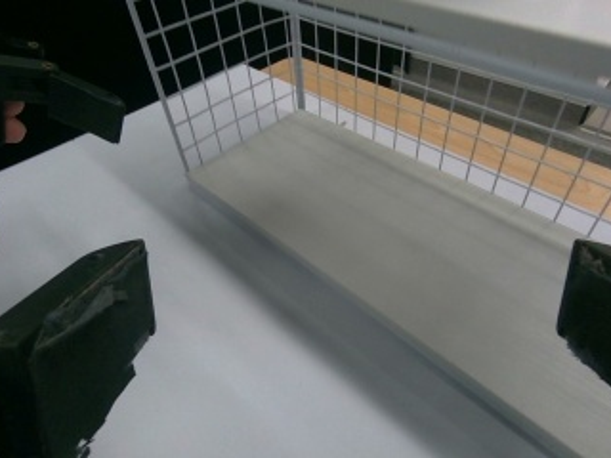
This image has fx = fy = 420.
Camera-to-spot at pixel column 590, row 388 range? Looks like 224 millimetres.
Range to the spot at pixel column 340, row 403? About 248 millimetres.
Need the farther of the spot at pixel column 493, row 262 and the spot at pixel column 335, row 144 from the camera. My answer is the spot at pixel column 335, row 144.
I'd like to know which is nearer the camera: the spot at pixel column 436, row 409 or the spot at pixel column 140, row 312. That's the spot at pixel column 140, row 312.
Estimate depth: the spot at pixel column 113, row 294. The camera is 73 millimetres from the spot at pixel column 113, row 294.
